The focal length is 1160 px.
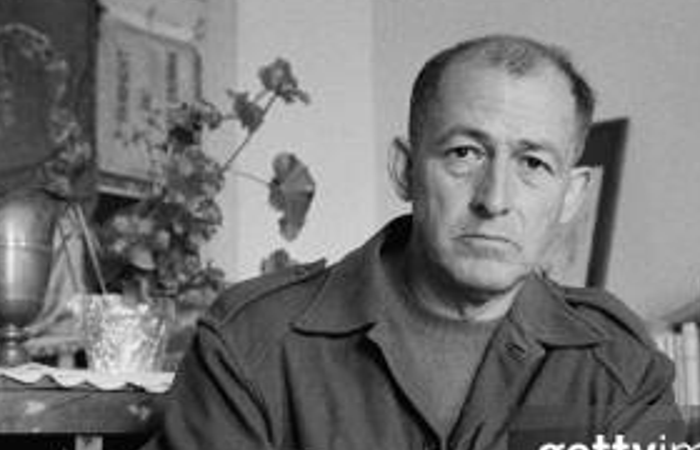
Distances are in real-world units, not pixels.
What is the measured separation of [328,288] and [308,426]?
20 centimetres

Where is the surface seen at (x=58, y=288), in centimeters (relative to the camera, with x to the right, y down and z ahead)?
(-63, 14, 250)

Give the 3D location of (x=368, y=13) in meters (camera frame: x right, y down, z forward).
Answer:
(0.06, -0.67, 3.73)

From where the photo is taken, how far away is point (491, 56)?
1.58 metres

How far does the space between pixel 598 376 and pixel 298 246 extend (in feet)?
6.20

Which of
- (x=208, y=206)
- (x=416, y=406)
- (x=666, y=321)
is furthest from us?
(x=666, y=321)

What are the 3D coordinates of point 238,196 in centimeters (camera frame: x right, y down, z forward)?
(-31, -8, 327)

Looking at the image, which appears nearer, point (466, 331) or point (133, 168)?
point (466, 331)

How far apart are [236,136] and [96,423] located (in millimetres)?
1705

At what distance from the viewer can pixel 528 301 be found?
1.68 metres

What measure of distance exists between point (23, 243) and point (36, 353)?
0.93 ft

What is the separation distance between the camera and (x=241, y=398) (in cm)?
148

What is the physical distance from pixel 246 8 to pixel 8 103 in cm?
86

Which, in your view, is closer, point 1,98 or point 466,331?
point 466,331

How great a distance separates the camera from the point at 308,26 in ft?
11.7

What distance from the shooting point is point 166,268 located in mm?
1981

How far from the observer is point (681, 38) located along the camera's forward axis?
2.87 m

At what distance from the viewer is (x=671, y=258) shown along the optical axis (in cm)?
280

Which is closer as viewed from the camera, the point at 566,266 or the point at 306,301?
the point at 306,301

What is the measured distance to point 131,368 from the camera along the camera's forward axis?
1905 mm

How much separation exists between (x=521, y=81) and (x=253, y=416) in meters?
0.57

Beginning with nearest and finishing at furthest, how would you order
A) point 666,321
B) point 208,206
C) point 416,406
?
point 416,406
point 208,206
point 666,321

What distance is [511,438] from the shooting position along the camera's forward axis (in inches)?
60.7
